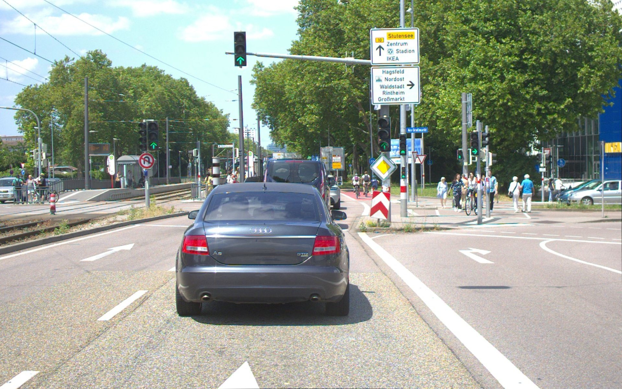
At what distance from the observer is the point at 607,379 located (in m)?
8.41

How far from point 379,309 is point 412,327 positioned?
1424 millimetres

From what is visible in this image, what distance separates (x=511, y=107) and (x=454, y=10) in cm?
903

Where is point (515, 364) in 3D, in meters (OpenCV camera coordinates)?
(1.67, 1.39, 8.96)

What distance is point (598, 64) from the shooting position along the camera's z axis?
243 feet

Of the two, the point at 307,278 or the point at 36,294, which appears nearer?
the point at 307,278

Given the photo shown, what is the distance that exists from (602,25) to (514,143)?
10316 mm

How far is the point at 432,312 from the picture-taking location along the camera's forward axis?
12.2 metres

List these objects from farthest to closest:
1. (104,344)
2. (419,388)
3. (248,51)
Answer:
(248,51) → (104,344) → (419,388)

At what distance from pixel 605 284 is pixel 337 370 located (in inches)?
326

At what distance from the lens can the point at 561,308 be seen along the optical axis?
1285 cm

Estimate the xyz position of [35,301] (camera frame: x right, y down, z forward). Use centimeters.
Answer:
(-322, 130, 1308)

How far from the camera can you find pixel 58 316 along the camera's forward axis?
38.7ft

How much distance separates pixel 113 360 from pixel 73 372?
80 cm

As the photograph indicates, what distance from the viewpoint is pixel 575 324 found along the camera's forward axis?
11.3 metres

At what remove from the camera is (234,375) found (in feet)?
27.5

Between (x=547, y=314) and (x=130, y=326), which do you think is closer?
(x=130, y=326)

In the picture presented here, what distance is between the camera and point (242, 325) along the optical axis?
1118 centimetres

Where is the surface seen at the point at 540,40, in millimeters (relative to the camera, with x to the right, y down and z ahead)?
(15634, -10059, 74890)

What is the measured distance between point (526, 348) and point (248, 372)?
2.72 meters

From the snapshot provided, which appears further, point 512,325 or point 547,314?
point 547,314

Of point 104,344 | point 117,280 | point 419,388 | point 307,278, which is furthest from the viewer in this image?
point 117,280

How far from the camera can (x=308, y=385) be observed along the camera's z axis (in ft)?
26.8
